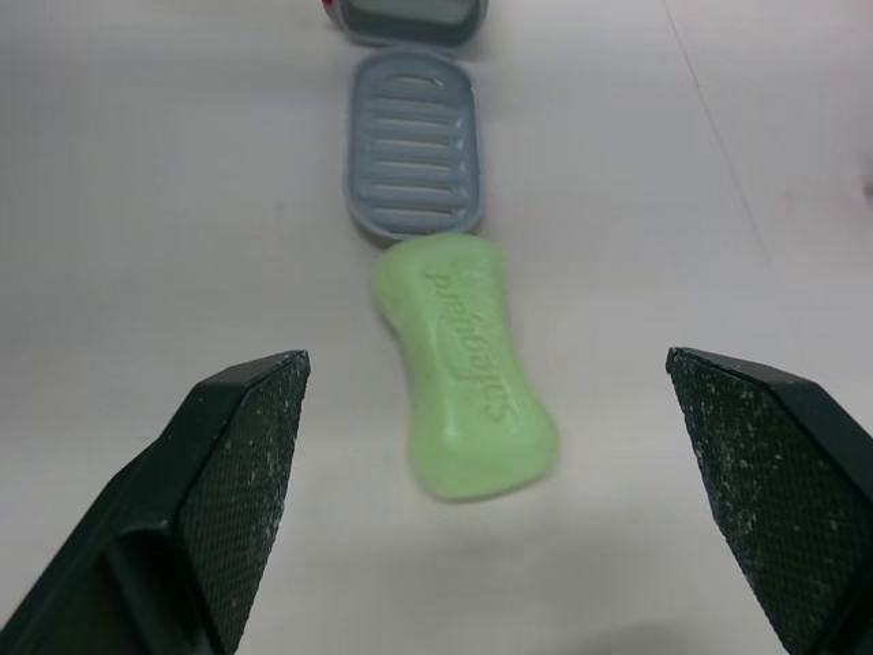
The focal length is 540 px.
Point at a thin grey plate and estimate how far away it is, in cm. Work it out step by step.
Location: (413, 176)
Edge pixels: (350, 147), (478, 138)
Apparent span = √((478 - 350)² + (147 - 138)²) = 128 px
Physical span ≈ 5.4 cm
Distance from the camera = focal length × physical span / apparent span = 540 × 5.4 / 128 = 22.8 cm
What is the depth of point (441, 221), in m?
0.208
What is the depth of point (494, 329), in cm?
17.5
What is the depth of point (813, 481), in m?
0.064
